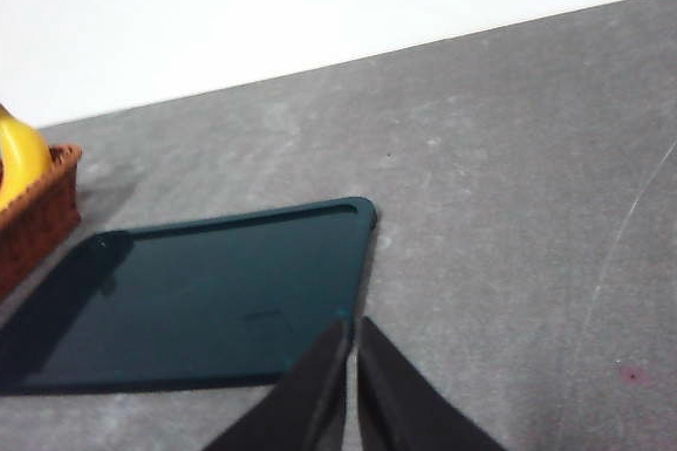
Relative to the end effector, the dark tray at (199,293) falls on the left.
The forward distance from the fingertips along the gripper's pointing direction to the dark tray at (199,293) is 21 cm.
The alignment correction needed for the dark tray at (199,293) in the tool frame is 10 cm to the left and 11 cm down.
